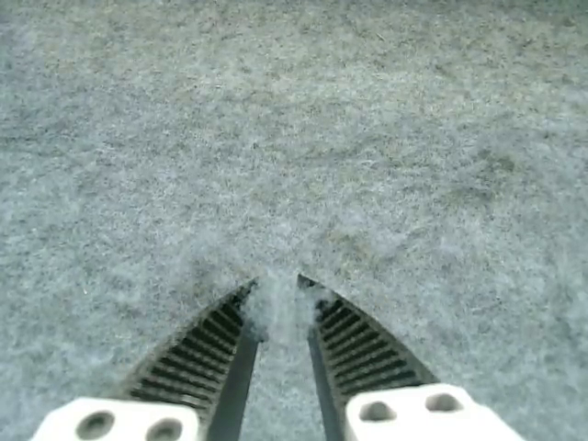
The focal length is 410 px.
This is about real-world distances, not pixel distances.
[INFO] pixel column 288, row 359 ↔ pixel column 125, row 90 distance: 6.3 inches
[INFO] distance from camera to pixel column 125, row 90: 8.6 inches
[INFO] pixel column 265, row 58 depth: 9.0 inches
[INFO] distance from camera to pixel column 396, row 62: 8.9 inches
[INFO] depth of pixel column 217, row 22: 9.5 inches
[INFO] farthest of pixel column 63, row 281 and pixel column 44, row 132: Pixel column 44, row 132
